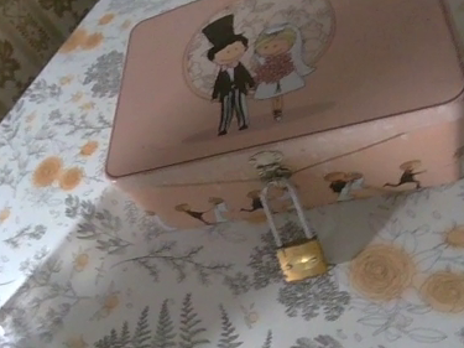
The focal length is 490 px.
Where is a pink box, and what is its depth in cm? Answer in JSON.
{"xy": [324, 63], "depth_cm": 31.7}
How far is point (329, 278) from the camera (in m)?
0.334
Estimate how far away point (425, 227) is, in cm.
32.2
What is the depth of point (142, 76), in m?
0.398
